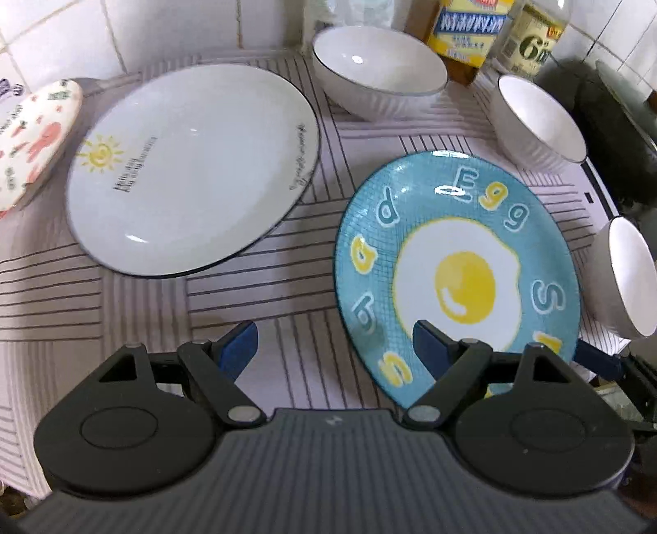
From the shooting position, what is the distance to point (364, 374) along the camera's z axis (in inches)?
7.85

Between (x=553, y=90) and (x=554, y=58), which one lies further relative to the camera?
(x=553, y=90)

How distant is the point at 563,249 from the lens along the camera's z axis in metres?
0.204

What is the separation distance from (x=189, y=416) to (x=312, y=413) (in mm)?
28

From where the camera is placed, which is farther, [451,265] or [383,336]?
[451,265]

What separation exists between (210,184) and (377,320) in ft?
0.506

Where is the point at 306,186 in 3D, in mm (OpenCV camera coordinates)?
(-14, -50, 198)

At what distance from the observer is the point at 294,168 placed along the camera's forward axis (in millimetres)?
210

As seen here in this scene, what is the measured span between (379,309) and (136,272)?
0.522ft

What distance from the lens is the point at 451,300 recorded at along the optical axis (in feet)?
0.705

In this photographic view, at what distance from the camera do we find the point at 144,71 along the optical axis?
276 mm

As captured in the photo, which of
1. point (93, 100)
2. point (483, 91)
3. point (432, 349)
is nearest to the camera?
point (432, 349)

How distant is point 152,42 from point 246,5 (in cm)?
12.2

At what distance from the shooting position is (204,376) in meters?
0.077

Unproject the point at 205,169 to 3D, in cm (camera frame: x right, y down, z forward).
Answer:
(-9.5, -7.2, 21.5)

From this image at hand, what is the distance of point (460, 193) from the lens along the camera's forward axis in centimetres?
23.4

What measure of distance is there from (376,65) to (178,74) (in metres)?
0.197

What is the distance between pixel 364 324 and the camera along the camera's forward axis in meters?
0.186

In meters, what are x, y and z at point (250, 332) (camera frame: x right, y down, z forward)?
(-0.035, 0.031, 0.133)

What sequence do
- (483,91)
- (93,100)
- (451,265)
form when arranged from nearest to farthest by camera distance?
(451,265), (93,100), (483,91)

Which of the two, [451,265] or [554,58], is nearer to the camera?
[451,265]

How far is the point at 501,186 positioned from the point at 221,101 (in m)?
0.255

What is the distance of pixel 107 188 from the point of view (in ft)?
0.635
